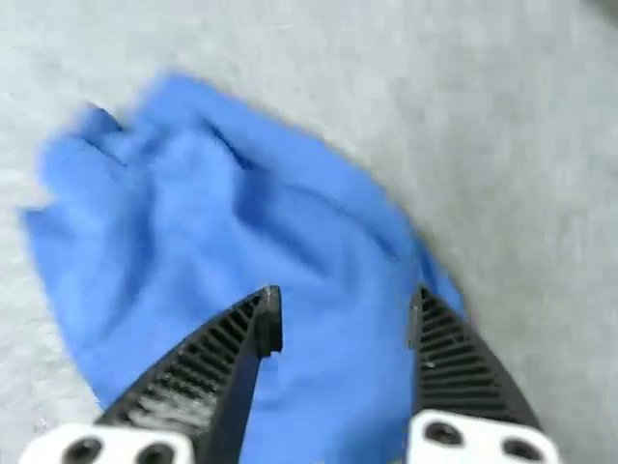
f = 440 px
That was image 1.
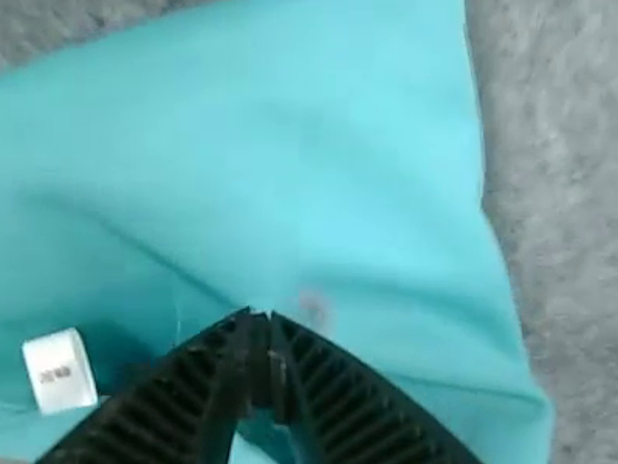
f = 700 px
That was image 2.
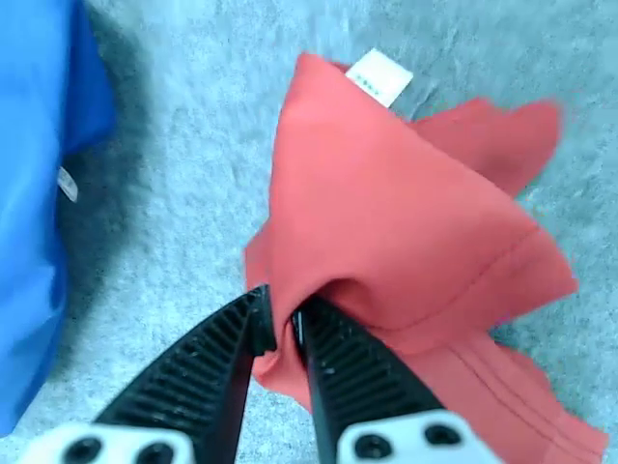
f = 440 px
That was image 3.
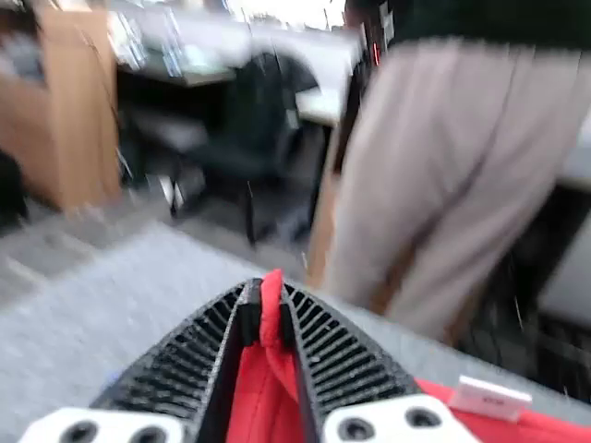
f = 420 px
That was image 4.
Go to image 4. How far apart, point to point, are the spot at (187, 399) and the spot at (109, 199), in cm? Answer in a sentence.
The spot at (187, 399) and the spot at (109, 199) sit about 200.0 cm from each other.

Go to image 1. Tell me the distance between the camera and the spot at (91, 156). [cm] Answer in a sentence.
The spot at (91, 156) has a depth from the camera of 27.7 cm.

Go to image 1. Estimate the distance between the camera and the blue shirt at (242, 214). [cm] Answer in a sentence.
The camera is separated from the blue shirt at (242, 214) by 25.5 cm.

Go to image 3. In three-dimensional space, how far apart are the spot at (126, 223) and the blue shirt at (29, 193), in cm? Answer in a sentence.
The blue shirt at (29, 193) lies at a distance from the spot at (126, 223) of about 5.6 cm.

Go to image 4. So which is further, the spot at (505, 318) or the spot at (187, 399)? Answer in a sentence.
Depth comparison of the spot at (505, 318) and the spot at (187, 399): the farther is the spot at (505, 318).

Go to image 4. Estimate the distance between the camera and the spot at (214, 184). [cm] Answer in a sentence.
The camera is separated from the spot at (214, 184) by 201.8 cm.

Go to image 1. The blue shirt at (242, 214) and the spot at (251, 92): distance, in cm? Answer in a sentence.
As the crow flies, the blue shirt at (242, 214) to the spot at (251, 92) is 8.7 cm.

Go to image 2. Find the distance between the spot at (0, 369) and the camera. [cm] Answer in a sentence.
The spot at (0, 369) lies at roughly 16.3 cm from the camera.

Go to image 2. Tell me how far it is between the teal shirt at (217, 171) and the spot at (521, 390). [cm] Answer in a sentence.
The actual distance between the teal shirt at (217, 171) and the spot at (521, 390) is close to 8.6 cm.

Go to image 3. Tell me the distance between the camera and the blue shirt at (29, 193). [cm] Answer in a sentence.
The distance between the camera and the blue shirt at (29, 193) comes out to 17.1 cm.

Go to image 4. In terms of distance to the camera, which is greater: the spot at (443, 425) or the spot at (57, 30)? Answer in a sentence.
Depth comparison of the spot at (443, 425) and the spot at (57, 30): the farther is the spot at (57, 30).

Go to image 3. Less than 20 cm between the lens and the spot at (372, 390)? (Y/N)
Y

